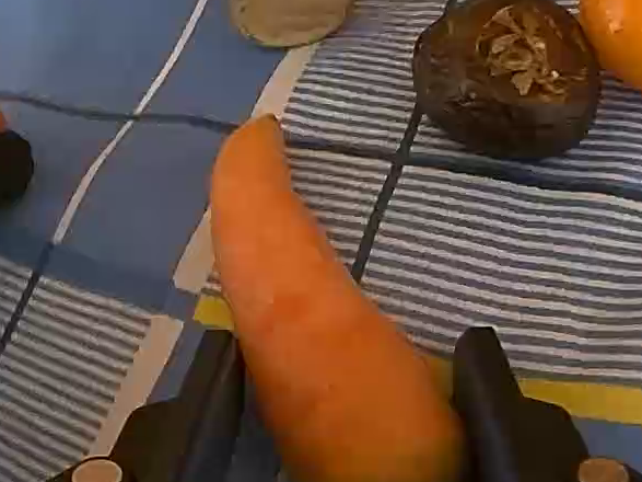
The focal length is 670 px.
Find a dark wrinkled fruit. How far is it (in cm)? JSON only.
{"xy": [503, 72], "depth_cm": 13.5}
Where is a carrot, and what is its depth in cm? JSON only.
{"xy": [363, 424], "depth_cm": 9.2}
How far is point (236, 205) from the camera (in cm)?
13.0
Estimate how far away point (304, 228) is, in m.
0.124
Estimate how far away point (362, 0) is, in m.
0.186
